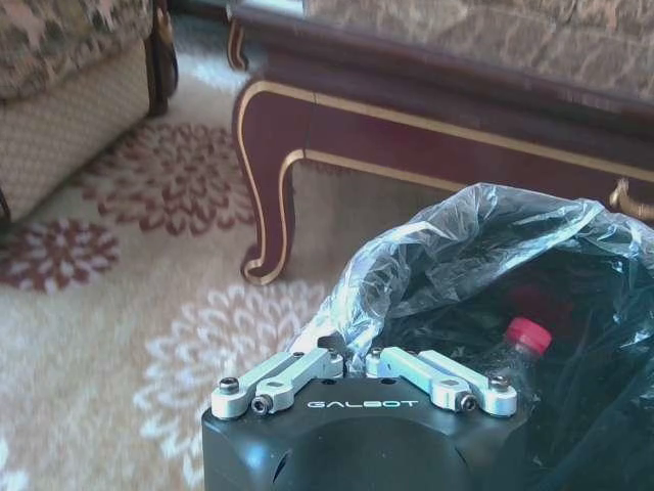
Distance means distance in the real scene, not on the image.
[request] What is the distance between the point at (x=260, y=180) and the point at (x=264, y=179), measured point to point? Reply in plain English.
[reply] approx 0.8 cm
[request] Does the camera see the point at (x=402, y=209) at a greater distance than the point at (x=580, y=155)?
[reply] yes
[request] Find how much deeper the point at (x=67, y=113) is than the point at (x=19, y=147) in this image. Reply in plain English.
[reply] Estimated 11.0 cm.
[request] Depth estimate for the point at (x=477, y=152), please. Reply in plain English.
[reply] Maybe 61.5 cm.
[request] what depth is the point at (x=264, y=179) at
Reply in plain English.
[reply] About 68.3 cm.
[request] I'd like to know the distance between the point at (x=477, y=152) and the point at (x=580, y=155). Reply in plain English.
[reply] 15.3 cm
